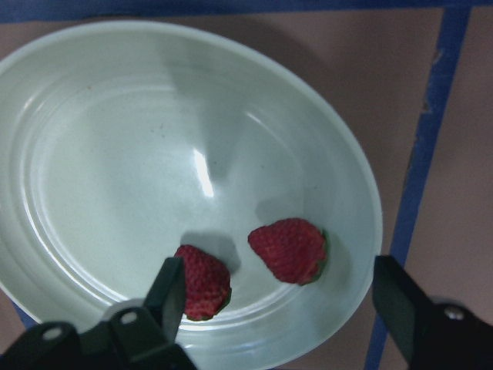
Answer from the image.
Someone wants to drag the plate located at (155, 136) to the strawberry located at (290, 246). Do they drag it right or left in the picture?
Right

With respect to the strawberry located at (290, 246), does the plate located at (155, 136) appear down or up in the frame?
Up

